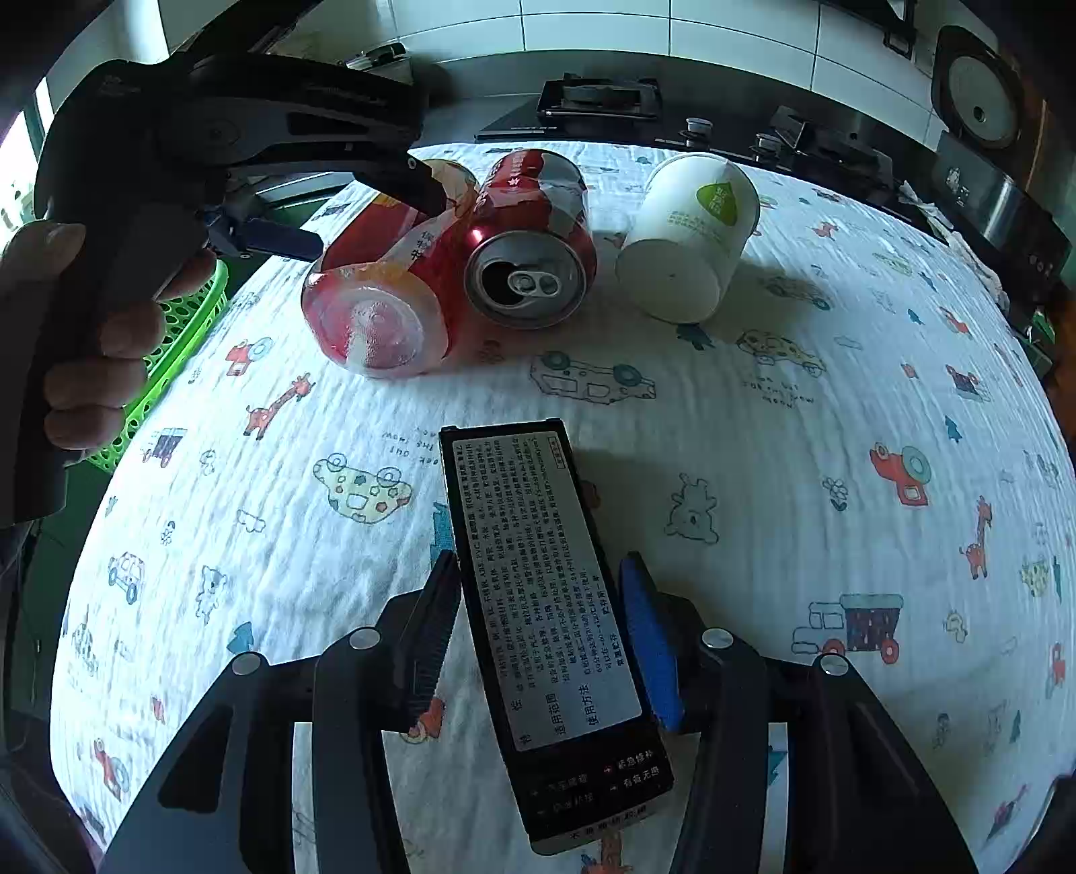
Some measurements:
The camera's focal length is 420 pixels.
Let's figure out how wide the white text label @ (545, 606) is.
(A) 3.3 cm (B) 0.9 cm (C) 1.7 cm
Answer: (A) 3.3 cm
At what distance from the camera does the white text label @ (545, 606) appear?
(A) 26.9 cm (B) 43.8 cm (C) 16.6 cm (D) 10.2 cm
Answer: (D) 10.2 cm
